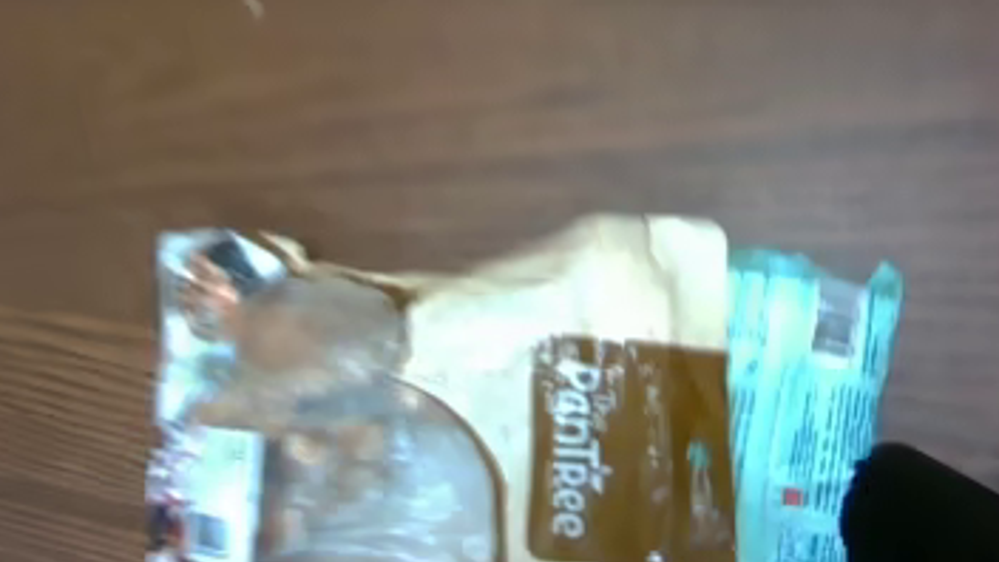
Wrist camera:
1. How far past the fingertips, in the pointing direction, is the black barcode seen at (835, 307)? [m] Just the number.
0.186
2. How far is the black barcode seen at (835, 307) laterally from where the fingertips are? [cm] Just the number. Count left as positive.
-14.1
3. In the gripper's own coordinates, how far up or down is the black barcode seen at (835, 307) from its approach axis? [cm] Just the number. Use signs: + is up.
-10.4
